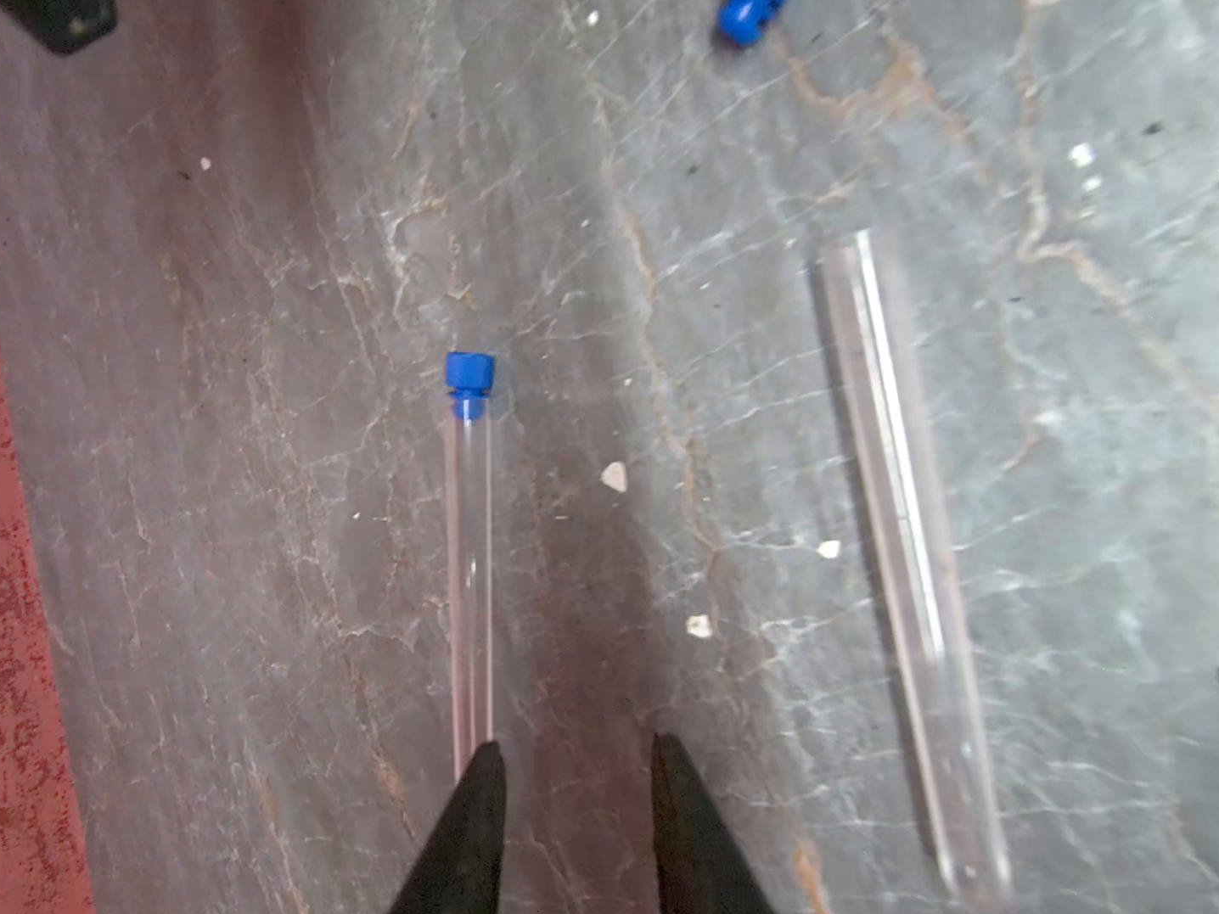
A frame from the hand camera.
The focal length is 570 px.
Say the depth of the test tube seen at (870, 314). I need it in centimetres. 14cm
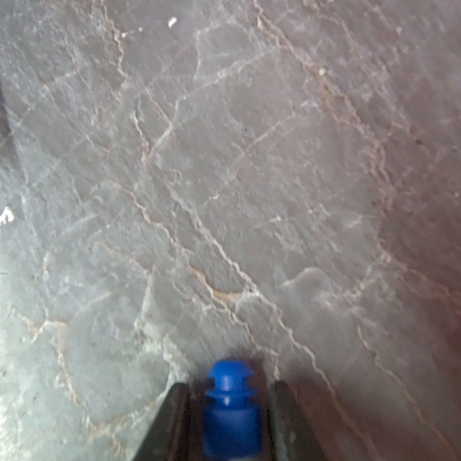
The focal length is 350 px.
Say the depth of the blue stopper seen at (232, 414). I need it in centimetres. 9cm
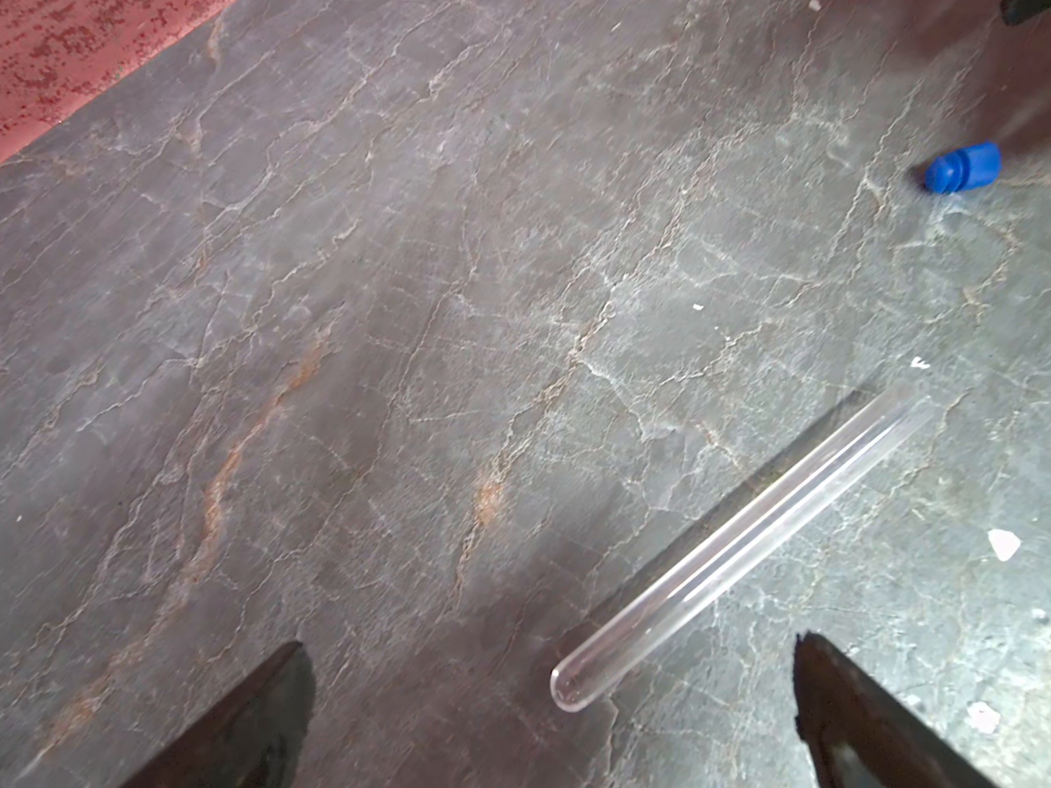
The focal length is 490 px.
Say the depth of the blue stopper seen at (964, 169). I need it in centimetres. 19cm
